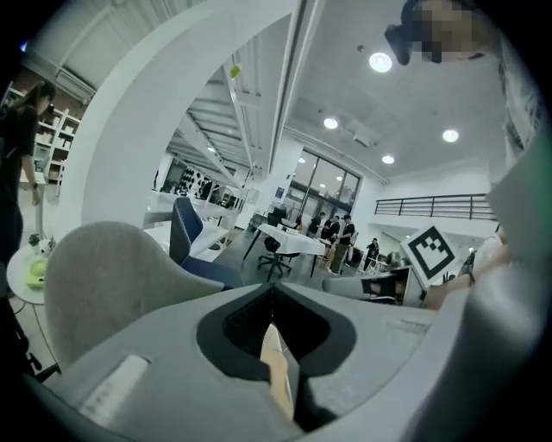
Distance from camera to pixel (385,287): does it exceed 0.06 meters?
Yep.
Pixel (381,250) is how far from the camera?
5.39 meters.
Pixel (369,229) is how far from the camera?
5.63 meters.
